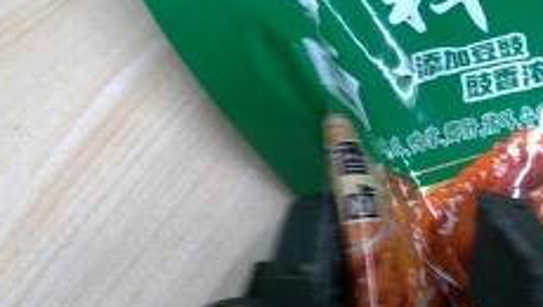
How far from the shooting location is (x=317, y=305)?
69 mm

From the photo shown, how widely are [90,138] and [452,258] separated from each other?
91 mm

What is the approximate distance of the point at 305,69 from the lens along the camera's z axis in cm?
9.9

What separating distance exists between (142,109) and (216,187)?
0.094 feet

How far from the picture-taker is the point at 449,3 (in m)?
0.121

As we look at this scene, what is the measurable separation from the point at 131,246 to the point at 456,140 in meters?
0.075

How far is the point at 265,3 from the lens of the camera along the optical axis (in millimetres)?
121

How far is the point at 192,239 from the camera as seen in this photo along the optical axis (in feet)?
0.389

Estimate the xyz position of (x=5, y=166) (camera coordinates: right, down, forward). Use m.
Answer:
(-0.062, 0.004, 0.133)

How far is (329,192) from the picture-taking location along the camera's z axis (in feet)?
0.309

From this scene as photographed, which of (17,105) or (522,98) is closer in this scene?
(522,98)

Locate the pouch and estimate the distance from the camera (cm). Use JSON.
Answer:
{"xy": [473, 62], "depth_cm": 10.7}

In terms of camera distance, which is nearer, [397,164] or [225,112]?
[397,164]

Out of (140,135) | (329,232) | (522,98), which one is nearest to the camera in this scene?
(329,232)

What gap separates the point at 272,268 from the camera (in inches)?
2.86

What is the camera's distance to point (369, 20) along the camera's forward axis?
12.2cm

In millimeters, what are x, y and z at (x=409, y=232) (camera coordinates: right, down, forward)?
(24, 14, 85)

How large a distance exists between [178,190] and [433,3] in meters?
0.075
